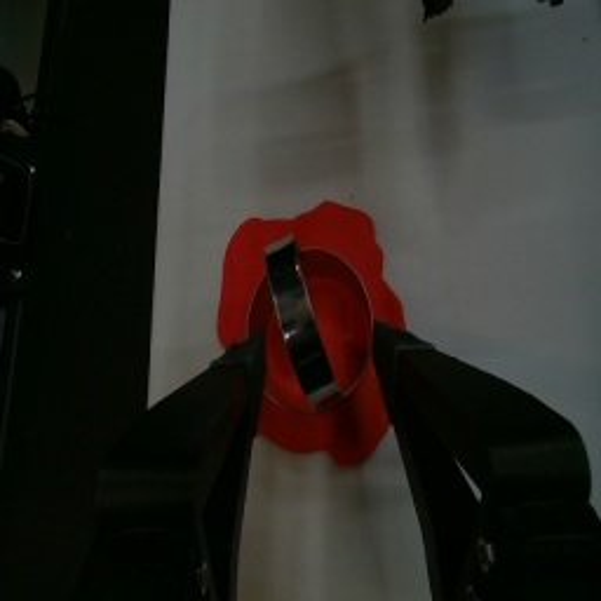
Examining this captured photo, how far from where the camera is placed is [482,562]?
7.6cm

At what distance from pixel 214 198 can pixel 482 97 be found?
0.579ft

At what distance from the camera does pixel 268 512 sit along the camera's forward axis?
20.0 cm

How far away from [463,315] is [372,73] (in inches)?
5.13

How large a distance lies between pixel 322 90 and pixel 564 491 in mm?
219

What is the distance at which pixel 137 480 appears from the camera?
2.77 inches

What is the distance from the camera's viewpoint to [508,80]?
22.5cm

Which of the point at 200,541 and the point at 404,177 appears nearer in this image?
the point at 200,541

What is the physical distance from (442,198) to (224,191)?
0.453 feet

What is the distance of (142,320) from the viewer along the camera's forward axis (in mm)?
243

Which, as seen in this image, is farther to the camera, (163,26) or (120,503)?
(163,26)

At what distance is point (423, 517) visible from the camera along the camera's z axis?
10.5 cm

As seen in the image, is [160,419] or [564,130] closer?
[160,419]

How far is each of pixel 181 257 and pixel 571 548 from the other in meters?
0.227

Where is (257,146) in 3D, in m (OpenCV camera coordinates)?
(-0.029, -0.076, 0.244)

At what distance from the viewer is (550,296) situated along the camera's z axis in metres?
0.198

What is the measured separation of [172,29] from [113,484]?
28.2cm

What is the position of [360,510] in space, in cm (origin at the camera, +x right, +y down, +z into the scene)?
(3.1, 8.2, 19.0)

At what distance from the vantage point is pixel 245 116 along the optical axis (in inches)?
9.82

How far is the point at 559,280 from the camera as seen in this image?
199mm

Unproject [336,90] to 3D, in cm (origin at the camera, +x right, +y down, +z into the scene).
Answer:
(2.4, -10.3, 24.1)
